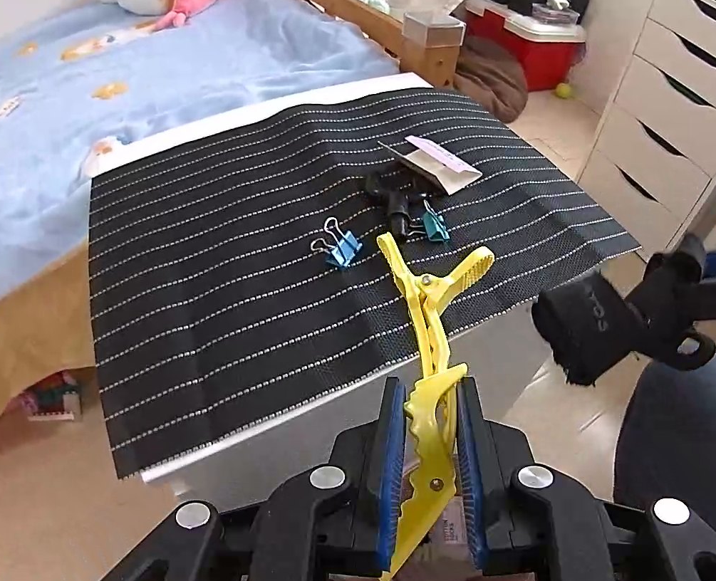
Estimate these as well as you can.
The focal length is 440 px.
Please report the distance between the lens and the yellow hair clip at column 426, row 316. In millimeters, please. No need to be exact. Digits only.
135
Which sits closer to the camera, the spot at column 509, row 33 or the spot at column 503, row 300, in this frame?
spot at column 503, row 300
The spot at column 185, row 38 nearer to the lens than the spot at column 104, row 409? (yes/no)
no
